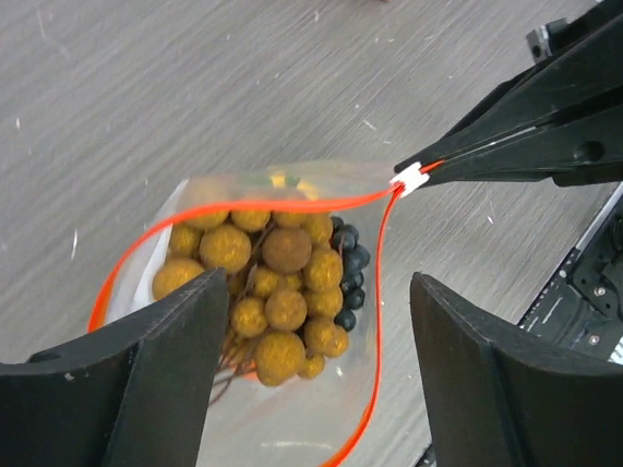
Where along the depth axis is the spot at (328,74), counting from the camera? about 46.2 cm
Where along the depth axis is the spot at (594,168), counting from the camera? about 18.1 cm
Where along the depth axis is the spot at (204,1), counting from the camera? about 44.7 cm
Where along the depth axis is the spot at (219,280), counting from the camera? about 13.8 cm
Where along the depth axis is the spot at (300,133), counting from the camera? about 44.5 cm
